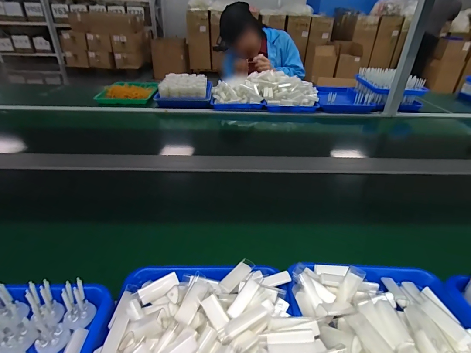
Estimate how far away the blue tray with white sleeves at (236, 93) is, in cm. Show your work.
Edge pixels: (210, 100), (263, 100)
Actual span ≈ 24.8 cm
Apparent span = 263 − 210 = 53 px
Focal length ≈ 270 px
Depth = focal length × actual span ÷ apparent span = 270 × 24.8 ÷ 53 = 126.3 cm
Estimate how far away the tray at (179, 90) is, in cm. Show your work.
Edge pixels: (153, 97), (211, 98)
Actual span ≈ 27.6 cm
Apparent span = √((211 − 153)² + (98 − 97)²) = 58 px
Depth = focal length × actual span ÷ apparent span = 270 × 27.6 ÷ 58 = 128.5 cm
